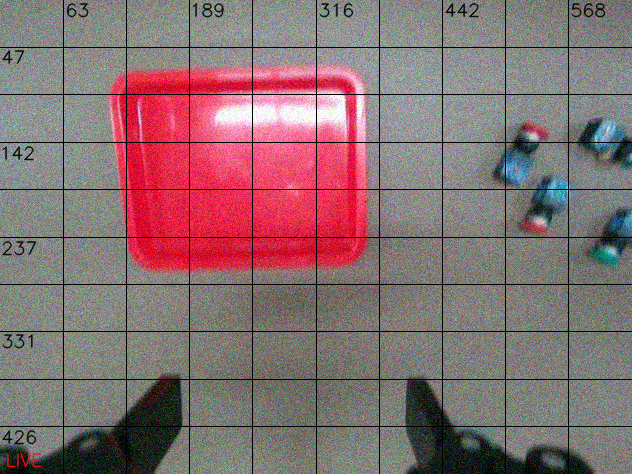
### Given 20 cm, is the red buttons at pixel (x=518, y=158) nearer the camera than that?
No

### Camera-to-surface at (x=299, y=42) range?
Around 50.4 cm

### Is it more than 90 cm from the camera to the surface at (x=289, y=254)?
No

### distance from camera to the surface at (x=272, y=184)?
Around 54.1 cm

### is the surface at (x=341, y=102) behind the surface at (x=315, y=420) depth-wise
No

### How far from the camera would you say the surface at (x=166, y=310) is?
Around 58.1 cm

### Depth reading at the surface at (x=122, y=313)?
Around 58.2 cm

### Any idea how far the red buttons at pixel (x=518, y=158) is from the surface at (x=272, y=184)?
Around 33.6 cm

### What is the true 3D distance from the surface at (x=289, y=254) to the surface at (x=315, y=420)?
Around 28.7 cm

